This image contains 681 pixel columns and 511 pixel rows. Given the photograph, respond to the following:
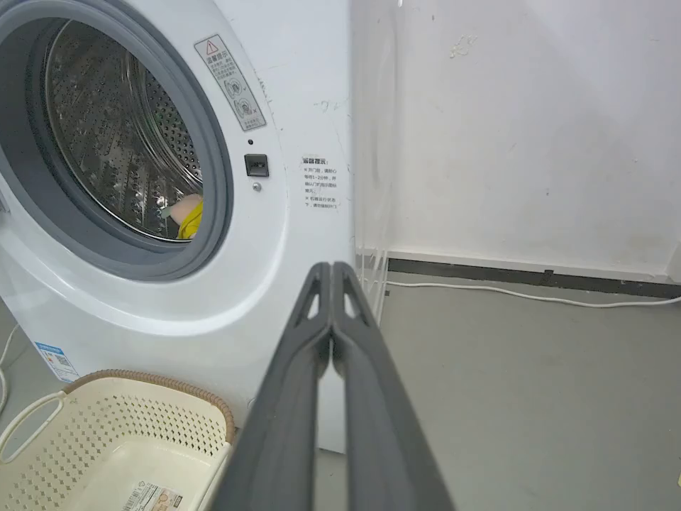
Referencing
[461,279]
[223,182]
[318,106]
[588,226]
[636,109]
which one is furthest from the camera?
[461,279]

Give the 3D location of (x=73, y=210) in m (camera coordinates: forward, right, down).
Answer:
(0.483, -0.393, -0.066)

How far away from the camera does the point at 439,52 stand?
2.244ft

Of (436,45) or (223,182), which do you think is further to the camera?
(436,45)

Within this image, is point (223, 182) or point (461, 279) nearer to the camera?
point (223, 182)

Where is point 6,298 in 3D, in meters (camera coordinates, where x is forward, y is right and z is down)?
(0.542, -0.565, 0.073)

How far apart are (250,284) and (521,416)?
0.532 meters

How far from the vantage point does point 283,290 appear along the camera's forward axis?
381 millimetres

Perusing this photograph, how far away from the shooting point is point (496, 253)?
0.881 metres

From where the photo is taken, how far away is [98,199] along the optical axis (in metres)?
0.527

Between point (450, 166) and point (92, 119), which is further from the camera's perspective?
point (450, 166)

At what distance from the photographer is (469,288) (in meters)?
0.912

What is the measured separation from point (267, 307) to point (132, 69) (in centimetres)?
45.0

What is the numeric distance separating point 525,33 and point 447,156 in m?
0.259

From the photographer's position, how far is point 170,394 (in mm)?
524

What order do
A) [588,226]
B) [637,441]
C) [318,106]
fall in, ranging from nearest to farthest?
[318,106]
[637,441]
[588,226]

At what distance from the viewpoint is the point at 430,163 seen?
0.802 meters

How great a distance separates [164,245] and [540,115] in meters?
0.741

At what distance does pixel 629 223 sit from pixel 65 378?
4.015 feet

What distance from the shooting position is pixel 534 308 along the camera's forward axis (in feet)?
2.754

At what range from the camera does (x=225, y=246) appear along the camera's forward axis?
1.301 ft

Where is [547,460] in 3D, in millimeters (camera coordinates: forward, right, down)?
(554, 326, 323)

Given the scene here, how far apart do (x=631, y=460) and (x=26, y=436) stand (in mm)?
1039
